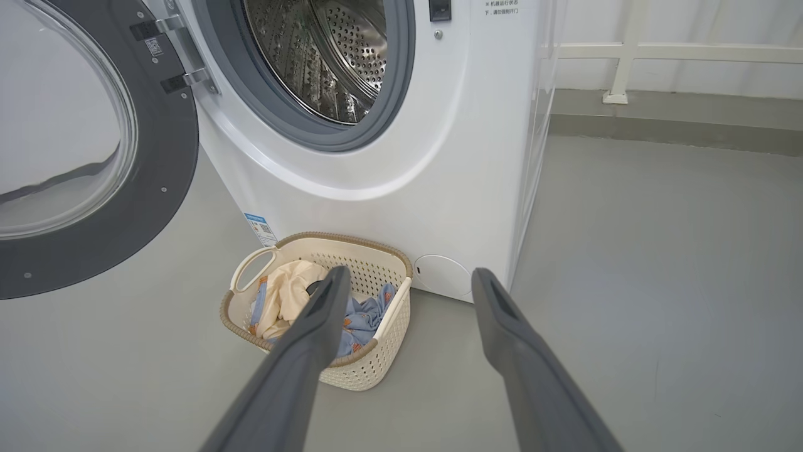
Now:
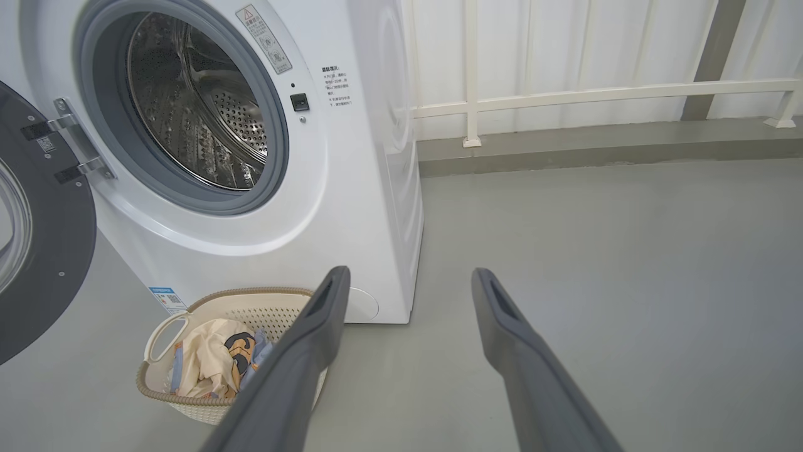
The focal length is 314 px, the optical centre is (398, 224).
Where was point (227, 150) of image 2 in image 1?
[333, 77]
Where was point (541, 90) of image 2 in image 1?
[729, 39]
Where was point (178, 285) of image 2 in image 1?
[271, 216]
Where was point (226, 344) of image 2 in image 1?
[307, 289]
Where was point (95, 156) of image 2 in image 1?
[201, 66]
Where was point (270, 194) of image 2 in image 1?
[377, 132]
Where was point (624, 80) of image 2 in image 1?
out of view
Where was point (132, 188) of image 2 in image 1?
[235, 107]
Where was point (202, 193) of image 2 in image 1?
[304, 122]
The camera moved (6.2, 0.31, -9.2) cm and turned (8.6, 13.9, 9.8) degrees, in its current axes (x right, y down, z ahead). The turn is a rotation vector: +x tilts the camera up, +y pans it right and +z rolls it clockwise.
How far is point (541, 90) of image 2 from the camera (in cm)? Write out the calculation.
In image 1: (729, 39)
Lens distortion: too large to triangulate
Depth by eye ≈ 111.5 cm
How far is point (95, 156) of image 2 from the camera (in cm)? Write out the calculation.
In image 1: (201, 66)
Lens distortion: too large to triangulate
Depth by eye ≈ 49.4 cm
